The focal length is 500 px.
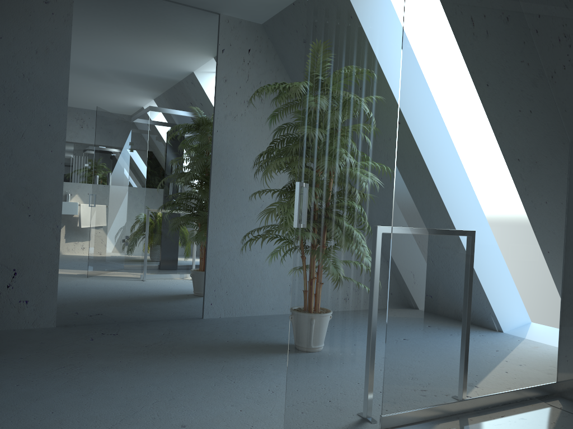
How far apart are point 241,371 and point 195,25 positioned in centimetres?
271

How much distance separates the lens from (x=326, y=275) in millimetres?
1611

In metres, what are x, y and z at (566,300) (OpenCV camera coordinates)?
(0.74, 0.23, 1.31)

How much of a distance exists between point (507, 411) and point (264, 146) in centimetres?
322

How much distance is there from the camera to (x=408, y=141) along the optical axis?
59.2 inches

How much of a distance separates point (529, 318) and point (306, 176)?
78 centimetres

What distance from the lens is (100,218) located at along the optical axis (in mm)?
3659

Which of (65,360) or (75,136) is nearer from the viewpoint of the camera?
(65,360)

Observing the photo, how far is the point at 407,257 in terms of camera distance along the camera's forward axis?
1497 mm

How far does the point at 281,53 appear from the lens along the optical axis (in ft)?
14.0

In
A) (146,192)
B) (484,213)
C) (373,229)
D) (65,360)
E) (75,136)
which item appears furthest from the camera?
(146,192)

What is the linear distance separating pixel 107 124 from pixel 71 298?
1.29 meters

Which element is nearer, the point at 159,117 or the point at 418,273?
the point at 418,273

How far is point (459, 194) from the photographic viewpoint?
1436 millimetres

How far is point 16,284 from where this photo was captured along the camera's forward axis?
3.39 metres

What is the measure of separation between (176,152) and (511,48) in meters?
2.95

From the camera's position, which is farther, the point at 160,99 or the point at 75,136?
the point at 160,99

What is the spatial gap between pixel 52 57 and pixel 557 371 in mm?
3521

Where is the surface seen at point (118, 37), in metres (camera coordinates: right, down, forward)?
(-1.25, -1.32, 3.69)

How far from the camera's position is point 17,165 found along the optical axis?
11.1 feet

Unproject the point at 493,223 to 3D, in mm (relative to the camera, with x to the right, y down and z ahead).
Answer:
(581, 24, 1396)

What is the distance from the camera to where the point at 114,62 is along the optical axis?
368 cm

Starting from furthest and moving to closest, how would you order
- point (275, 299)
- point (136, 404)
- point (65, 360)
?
point (275, 299) → point (65, 360) → point (136, 404)
